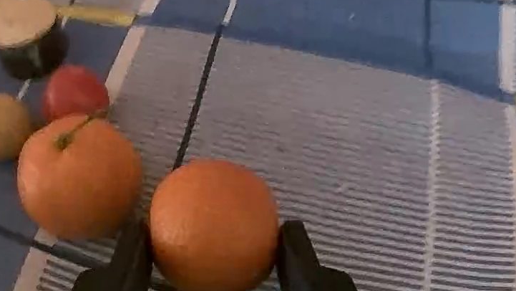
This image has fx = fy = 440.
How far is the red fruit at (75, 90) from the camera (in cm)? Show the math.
Physical size ≈ 2.4 cm
Edge pixels: (42, 94), (106, 87)
Size in pixels = √((106 - 42)² + (94 - 87)²) = 64 px
Distance = focal length · physical size / size in pixels = 440 · 2.4 / 64 = 16.5 cm
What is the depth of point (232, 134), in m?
0.165
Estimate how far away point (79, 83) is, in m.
0.156
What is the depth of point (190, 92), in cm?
17.6
